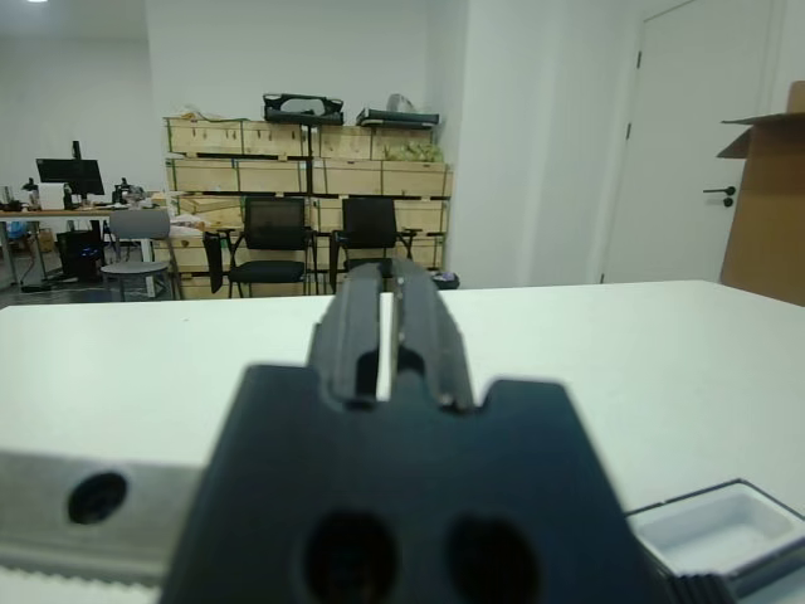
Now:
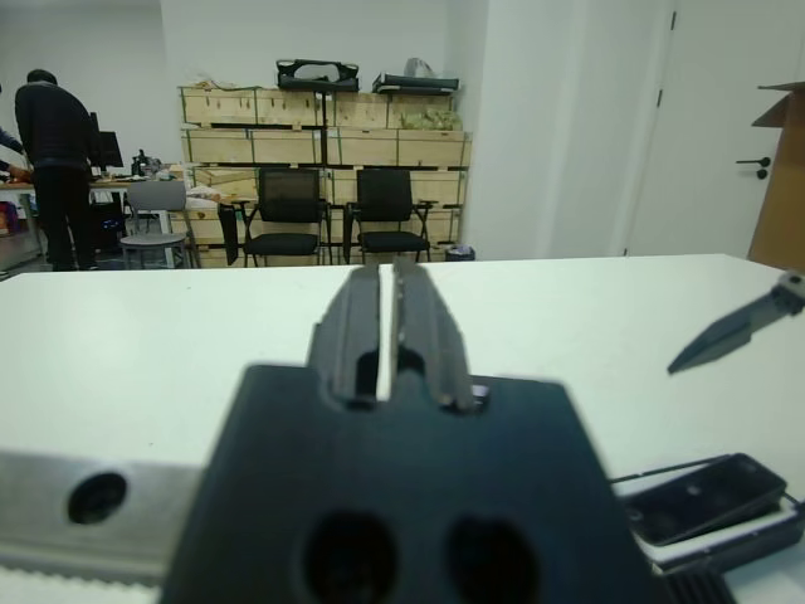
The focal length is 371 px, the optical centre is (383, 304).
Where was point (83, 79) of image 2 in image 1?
[67, 109]
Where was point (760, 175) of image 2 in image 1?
[726, 203]
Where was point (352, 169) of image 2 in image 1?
[338, 198]
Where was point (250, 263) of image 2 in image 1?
[235, 291]
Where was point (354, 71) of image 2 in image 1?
[338, 105]
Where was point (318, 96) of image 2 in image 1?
[304, 128]
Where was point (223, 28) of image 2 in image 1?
[210, 62]
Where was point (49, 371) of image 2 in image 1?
[47, 411]
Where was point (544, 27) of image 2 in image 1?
[518, 67]
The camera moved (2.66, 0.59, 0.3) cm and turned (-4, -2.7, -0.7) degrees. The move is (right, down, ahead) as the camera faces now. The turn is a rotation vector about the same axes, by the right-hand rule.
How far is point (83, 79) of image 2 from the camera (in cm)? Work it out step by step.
In image 1: (67, 109)
Lens distortion: small
With the camera's turn undone = (67, 109) rotated by (4, 2.7, 0.7) degrees = (87, 79)
Disparity in x = 87 - 83 = 4 px, too small to triangulate
Estimated depth: about 320.2 cm
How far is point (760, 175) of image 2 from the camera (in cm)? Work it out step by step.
In image 1: (726, 203)
Lens distortion: too large to triangulate
Estimated depth: about 194.4 cm
